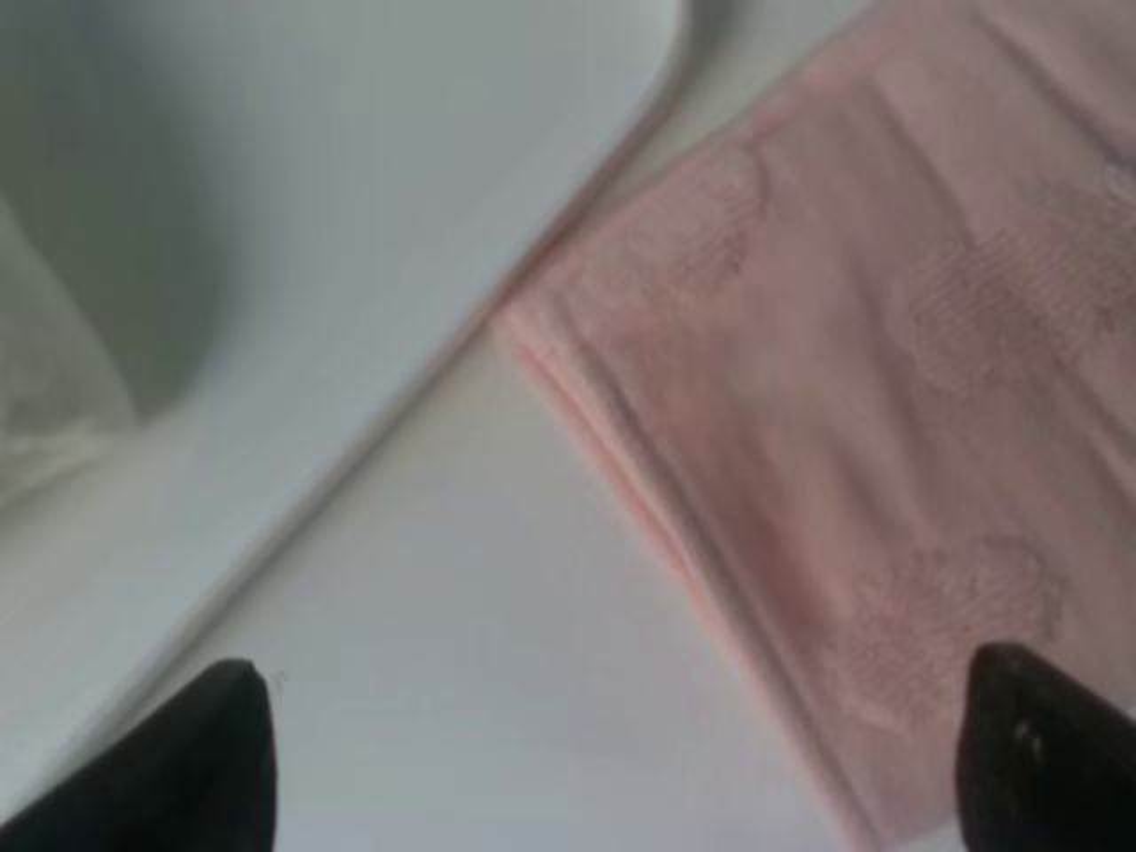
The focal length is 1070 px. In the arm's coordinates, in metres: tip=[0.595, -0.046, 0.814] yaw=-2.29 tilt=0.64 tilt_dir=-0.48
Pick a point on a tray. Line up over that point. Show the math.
Tray: at (357, 213)
Where the gripper would land: (672, 685)
Gap right in the picture ≈ -0.065 m
Gap up in the picture ≈ 0.099 m
Picture right, in the arm's axes = (cos(yaw), sin(yaw)) = (cos(-2.29), sin(-2.29)) = (-0.659, -0.752)
Picture up, in the arm's axes = (-sin(yaw), cos(yaw)) = (0.752, -0.659)
Move = gap right × picture right + gap up × picture up = -0.065 × (-0.659, -0.752) + 0.099 × (0.752, -0.659) = (0.117, -0.016) m
New position = tip + move = (0.595, -0.046) + (0.117, -0.016) = (0.712, -0.062) m
Length of the move = √(0.117² + (-0.016)²) = 0.118 m
Lined up already (within 0.02 m)? 0.118 ≥ 0.02, so no
